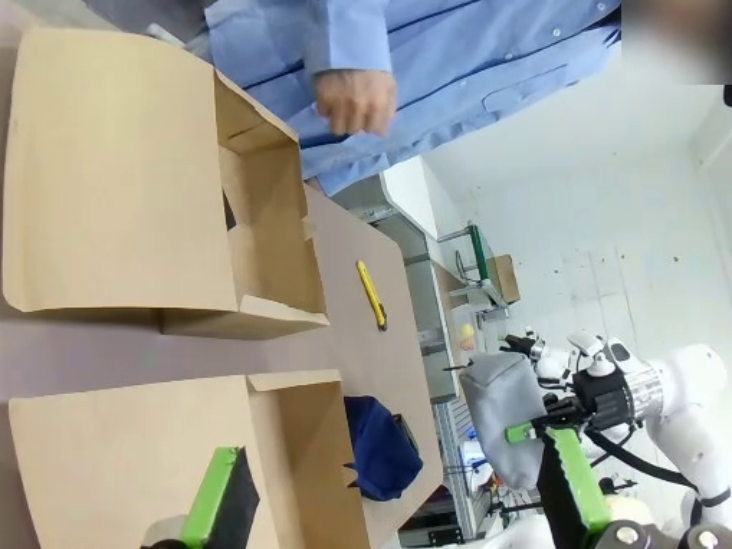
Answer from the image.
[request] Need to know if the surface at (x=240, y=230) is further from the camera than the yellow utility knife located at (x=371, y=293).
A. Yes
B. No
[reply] B
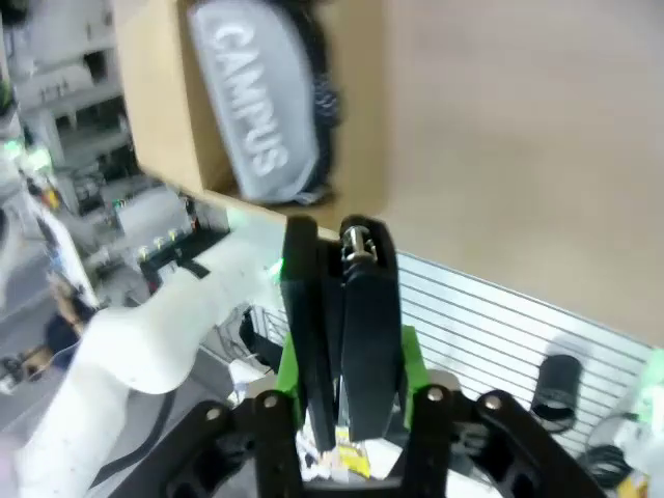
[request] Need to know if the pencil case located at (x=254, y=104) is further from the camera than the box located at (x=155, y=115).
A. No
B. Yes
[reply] A
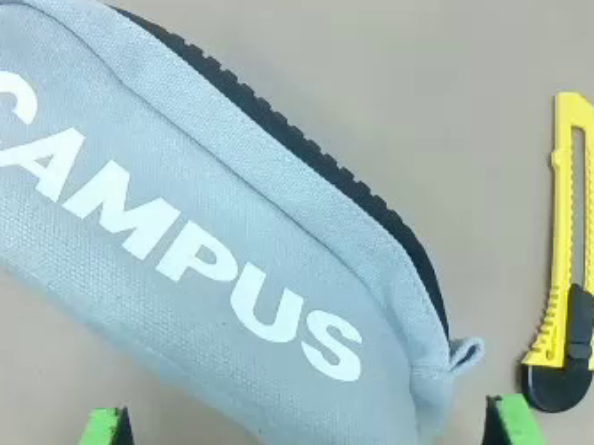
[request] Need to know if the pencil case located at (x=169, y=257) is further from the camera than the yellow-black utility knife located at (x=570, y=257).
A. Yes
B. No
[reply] B
